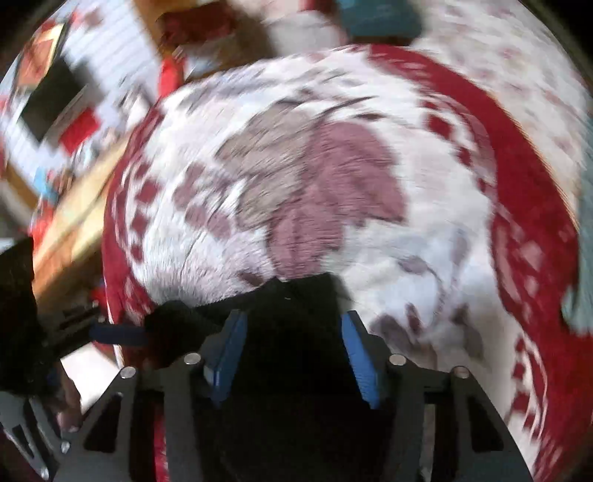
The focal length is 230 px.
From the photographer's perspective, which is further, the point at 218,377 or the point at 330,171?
the point at 330,171

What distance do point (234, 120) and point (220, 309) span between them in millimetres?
159

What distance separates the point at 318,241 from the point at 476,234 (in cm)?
13.5

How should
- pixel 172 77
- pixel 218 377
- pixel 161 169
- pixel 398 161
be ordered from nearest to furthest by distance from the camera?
pixel 218 377, pixel 398 161, pixel 161 169, pixel 172 77

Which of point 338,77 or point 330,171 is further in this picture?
point 338,77

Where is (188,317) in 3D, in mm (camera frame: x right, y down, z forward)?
(-69, 41, 136)

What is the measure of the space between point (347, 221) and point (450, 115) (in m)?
0.152

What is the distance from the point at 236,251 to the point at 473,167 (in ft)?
0.674

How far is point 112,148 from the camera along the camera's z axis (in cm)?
108.5

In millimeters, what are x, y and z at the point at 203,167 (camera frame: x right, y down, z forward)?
(-71, -70, 161)

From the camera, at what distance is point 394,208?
0.145m

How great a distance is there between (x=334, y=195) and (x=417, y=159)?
0.239ft

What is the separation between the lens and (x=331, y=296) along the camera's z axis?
150mm

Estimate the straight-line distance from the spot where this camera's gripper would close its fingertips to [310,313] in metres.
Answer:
0.020

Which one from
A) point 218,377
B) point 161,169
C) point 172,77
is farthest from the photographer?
point 172,77

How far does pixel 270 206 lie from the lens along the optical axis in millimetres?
150

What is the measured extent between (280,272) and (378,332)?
84 mm

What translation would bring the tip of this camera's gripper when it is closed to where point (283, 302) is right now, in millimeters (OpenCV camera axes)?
(-7, -5, 18)

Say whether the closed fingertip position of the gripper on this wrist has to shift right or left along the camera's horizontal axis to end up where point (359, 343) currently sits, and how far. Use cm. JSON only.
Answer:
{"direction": "right", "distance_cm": 2.7}

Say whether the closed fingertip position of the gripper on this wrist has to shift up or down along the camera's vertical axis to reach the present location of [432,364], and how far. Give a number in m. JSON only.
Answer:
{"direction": "down", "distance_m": 0.047}

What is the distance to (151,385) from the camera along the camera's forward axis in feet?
0.203

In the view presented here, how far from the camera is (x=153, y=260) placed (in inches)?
6.25

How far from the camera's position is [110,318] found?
0.183 m

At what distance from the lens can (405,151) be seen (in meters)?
0.142

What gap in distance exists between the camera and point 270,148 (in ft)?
0.505

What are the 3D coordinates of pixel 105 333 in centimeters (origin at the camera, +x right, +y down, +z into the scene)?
(-14.6, 6.2, 12.5)
